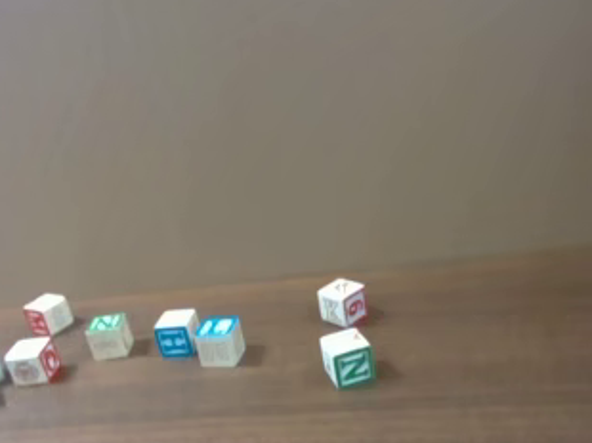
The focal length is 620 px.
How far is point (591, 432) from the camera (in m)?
0.37
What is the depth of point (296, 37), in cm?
55.3
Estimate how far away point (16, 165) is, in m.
0.63
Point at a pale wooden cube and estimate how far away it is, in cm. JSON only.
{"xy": [342, 295], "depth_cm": 52.6}
